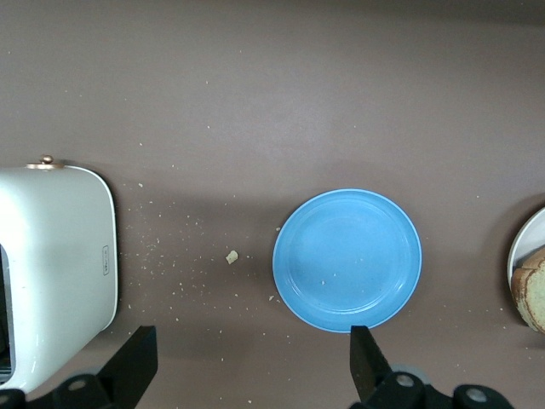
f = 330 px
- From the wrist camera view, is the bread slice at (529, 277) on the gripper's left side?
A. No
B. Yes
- A. No
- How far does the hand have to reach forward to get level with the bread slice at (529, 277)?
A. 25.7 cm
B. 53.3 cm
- A. 25.7 cm
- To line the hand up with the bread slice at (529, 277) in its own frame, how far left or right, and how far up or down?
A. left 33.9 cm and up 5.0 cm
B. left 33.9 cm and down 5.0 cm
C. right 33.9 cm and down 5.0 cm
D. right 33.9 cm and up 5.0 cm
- C. right 33.9 cm and down 5.0 cm
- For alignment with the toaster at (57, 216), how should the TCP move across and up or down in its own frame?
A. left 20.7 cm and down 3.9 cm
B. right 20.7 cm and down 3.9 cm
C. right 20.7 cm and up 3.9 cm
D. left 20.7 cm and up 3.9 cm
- D. left 20.7 cm and up 3.9 cm
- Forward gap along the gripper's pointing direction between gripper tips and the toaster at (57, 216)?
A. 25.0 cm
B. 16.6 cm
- B. 16.6 cm
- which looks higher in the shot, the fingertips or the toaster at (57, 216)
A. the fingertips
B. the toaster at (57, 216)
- B. the toaster at (57, 216)
